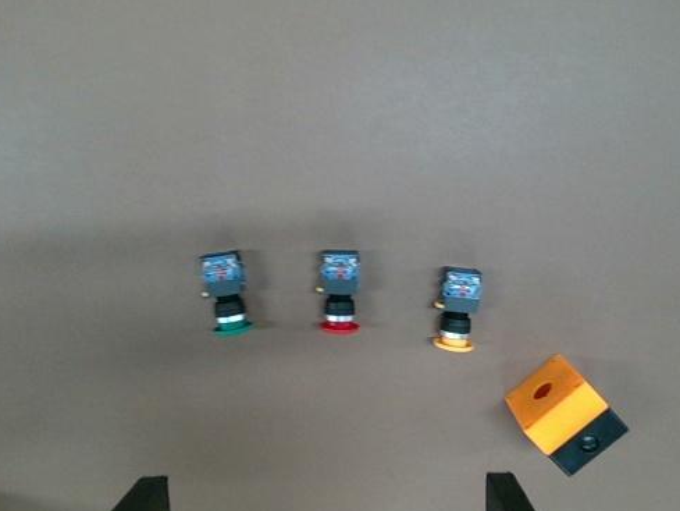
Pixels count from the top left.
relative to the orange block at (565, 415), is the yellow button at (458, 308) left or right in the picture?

left

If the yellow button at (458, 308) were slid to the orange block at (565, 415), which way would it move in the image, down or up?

down

